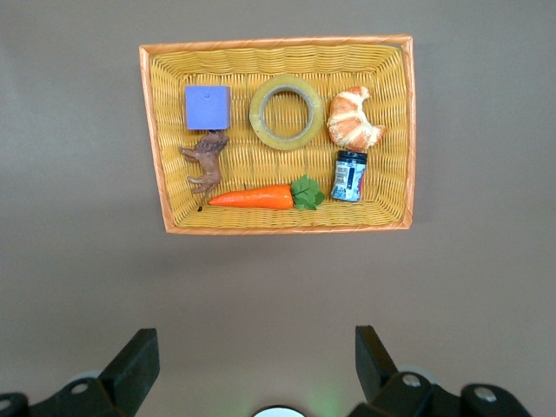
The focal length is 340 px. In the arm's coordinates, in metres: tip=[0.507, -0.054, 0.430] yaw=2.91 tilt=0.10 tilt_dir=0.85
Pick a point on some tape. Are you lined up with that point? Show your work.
Tape: pixel (282, 82)
Spot straight below the gripper: (282, 196)
Offset right in the picture ≈ 0.002 m
Offset up in the picture ≈ 0.177 m
Picture right, in the arm's axes = (cos(yaw), sin(yaw)) = (cos(2.91), sin(2.91)) = (-0.973, 0.230)
Picture up, in the arm's axes = (-sin(yaw), cos(yaw)) = (-0.230, -0.973)
Move = offset right × picture right + offset up × picture up = 0.002 × (-0.973, 0.230) + 0.177 × (-0.230, -0.973) = (-0.043, -0.172) m
New position = tip + move = (0.507, -0.054) + (-0.043, -0.172) = (0.464, -0.226) m
Distance to move = √((-0.043)² + (-0.172)²) = 0.177 m
Lined up (within 0.02 m)? 0.177 ≥ 0.02, so no
